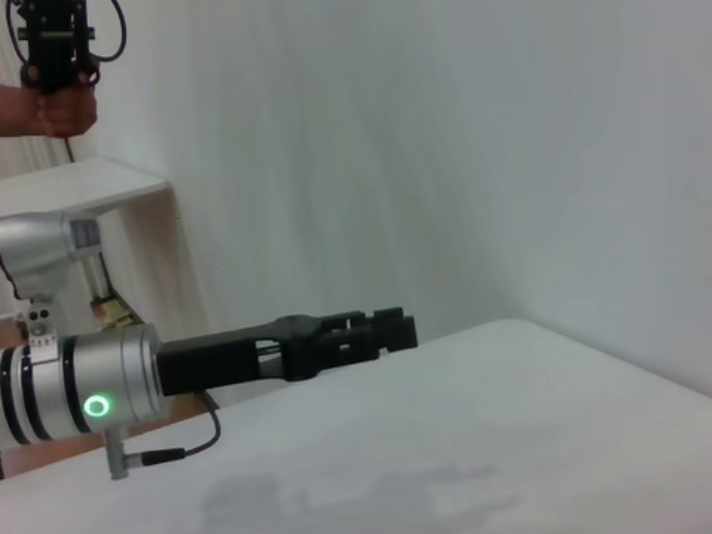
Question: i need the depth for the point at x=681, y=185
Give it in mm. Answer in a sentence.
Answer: The point at x=681, y=185 sits about 643 millimeters away.

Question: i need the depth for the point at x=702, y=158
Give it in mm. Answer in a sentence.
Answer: The point at x=702, y=158 sits about 619 millimeters away.

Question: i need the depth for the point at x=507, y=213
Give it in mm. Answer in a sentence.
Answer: The point at x=507, y=213 sits about 844 millimeters away.

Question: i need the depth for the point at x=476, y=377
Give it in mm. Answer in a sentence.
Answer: The point at x=476, y=377 sits about 791 millimeters away.

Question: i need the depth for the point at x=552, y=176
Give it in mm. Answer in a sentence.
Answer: The point at x=552, y=176 sits about 769 millimeters away.

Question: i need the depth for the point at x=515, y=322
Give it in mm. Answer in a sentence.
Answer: The point at x=515, y=322 sits about 890 millimeters away.

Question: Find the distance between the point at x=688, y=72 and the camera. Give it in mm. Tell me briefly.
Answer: Approximately 609 millimeters.

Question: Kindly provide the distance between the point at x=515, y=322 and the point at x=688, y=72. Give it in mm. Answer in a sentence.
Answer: It's about 342 millimeters.

